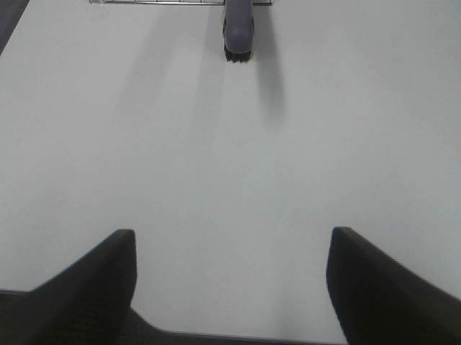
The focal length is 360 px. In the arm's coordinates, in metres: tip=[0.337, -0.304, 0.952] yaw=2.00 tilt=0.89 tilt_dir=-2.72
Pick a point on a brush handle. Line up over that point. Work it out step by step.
Brush handle: pixel (239, 26)
Where the gripper would land: (223, 323)
Gap right in the image ≈ 0.020 m
Gap up in the image ≈ 0.329 m
Image right, in the arm's axes = (cos(yaw), sin(yaw)) = (cos(2.00), sin(2.00)) = (-0.416, 0.909)
Image up, in the arm's axes = (-sin(yaw), cos(yaw)) = (-0.909, -0.416)
Move = gap right × image right + gap up × image up = 0.020 × (-0.416, 0.909) + 0.329 × (-0.909, -0.416) = (-0.307, -0.119) m
Goal = tip + move = (0.337, -0.304) + (-0.307, -0.119) = (0.030, -0.423) m
Length of the move = √((-0.307)² + (-0.119)²) = 0.329 m
Lined up before the move (within 0.02 m)? 0.329 ≥ 0.02, so no
